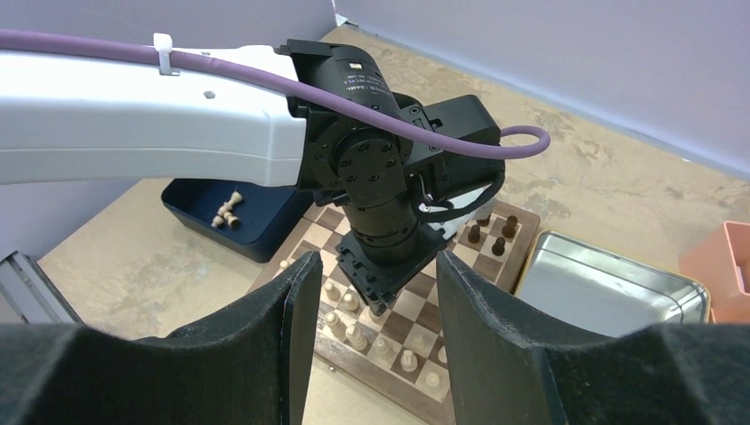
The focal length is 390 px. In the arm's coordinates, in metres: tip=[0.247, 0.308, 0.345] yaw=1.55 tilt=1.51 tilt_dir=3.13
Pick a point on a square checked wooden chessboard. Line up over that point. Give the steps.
Square checked wooden chessboard: at (407, 327)
Where the gripper would land: (414, 401)
Gap right in the picture ~ -0.005 m
Gap up in the picture ~ 0.078 m
Picture right, in the arm's axes = (cos(yaw), sin(yaw)) = (cos(1.55), sin(1.55)) = (0.021, 1.000)
Picture up, in the arm's axes = (-sin(yaw), cos(yaw)) = (-1.000, 0.021)
Move = gap right * picture right + gap up * picture up = -0.005 * (0.021, 1.000) + 0.078 * (-1.000, 0.021) = (-0.078, -0.003) m
Target = tip + move = (0.247, 0.308) + (-0.078, -0.003) = (0.169, 0.305) m
Length of the move = sqrt((-0.078)**2 + (-0.003)**2) = 0.078 m
Lined up before the move (within 0.02 m)? 0.078 >= 0.02, so no
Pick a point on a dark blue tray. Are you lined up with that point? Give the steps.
Dark blue tray: at (264, 235)
Where the gripper would land: (414, 401)
Gap right in the picture ~ -0.182 m
Gap up in the picture ~ 0.194 m
Picture right, in the arm's axes = (cos(yaw), sin(yaw)) = (cos(1.55), sin(1.55)) = (0.021, 1.000)
Picture up, in the arm's axes = (-sin(yaw), cos(yaw)) = (-1.000, 0.021)
Move = gap right * picture right + gap up * picture up = -0.182 * (0.021, 1.000) + 0.194 * (-1.000, 0.021) = (-0.198, -0.178) m
Target = tip + move = (0.247, 0.308) + (-0.198, -0.178) = (0.049, 0.130) m
Length of the move = sqrt((-0.198)**2 + (-0.178)**2) = 0.266 m
Lined up (within 0.02 m)? 0.266 >= 0.02, so no
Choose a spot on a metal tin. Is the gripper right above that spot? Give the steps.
Metal tin: at (597, 289)
Where the gripper would land: (414, 401)
Gap right in the picture ~ 0.229 m
Gap up in the picture ~ 0.123 m
Picture right, in the arm's axes = (cos(yaw), sin(yaw)) = (cos(1.55), sin(1.55)) = (0.021, 1.000)
Picture up, in the arm's axes = (-sin(yaw), cos(yaw)) = (-1.000, 0.021)
Move = gap right * picture right + gap up * picture up = 0.229 * (0.021, 1.000) + 0.123 * (-1.000, 0.021) = (-0.118, 0.232) m
Target = tip + move = (0.247, 0.308) + (-0.118, 0.232) = (0.129, 0.540) m
Length of the move = sqrt((-0.118)**2 + 0.232**2) = 0.260 m
Lined up (within 0.02 m)? 0.260 >= 0.02, so no
